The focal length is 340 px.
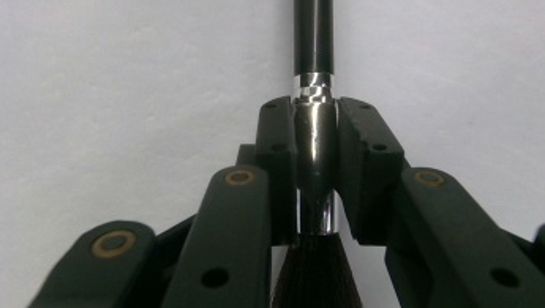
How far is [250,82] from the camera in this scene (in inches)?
4.62

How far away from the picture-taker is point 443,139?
0.118 m

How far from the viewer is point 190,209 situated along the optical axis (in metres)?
0.115

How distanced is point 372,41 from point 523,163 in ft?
0.233

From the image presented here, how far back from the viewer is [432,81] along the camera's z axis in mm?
119

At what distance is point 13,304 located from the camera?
0.112m

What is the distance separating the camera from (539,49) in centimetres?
12.0

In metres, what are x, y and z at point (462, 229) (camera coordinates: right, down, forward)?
(0.035, 0.014, 0.061)

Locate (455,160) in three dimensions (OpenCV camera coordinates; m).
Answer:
(0.065, 0.002, 0.118)

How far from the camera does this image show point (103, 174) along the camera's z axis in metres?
0.115

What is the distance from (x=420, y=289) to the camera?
6.9cm

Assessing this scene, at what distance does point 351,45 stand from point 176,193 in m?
0.078

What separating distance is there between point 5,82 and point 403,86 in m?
0.132

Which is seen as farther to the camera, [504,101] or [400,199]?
[504,101]

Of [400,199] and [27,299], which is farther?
[27,299]

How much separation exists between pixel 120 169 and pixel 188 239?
64mm
